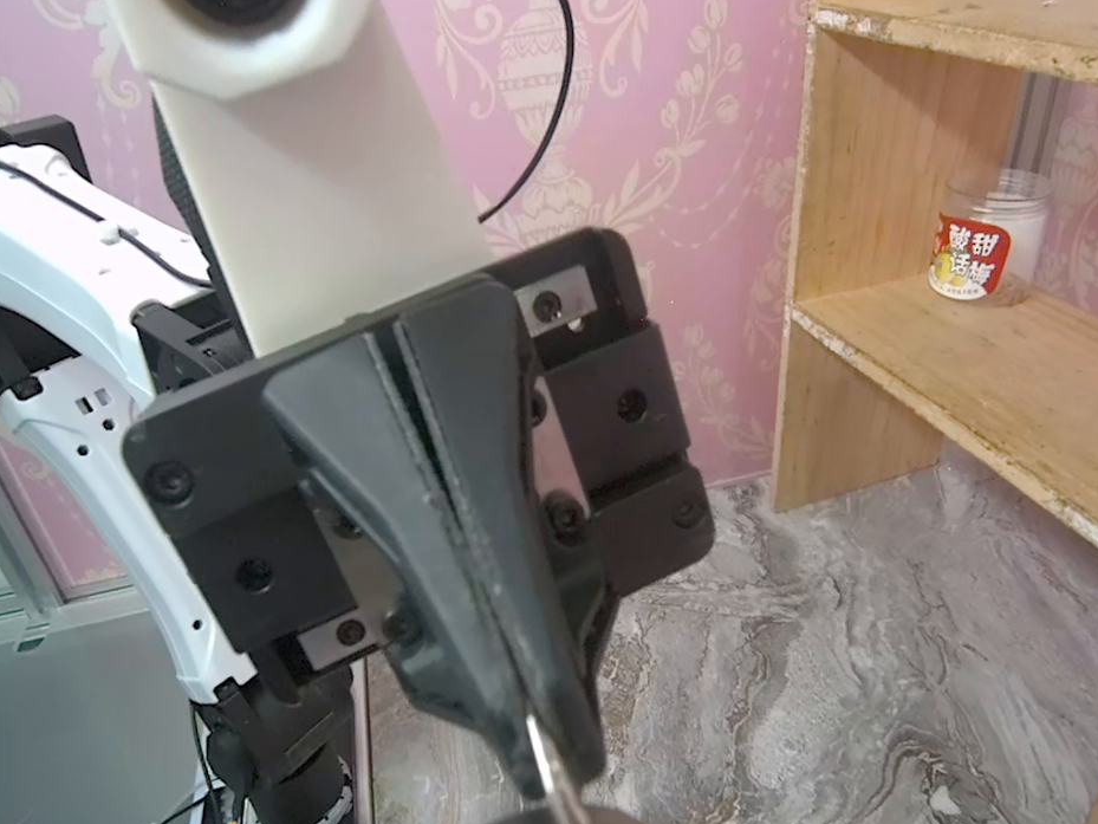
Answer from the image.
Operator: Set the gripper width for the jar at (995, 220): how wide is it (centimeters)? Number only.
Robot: 8.2
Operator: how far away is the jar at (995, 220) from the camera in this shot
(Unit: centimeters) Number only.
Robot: 63.1
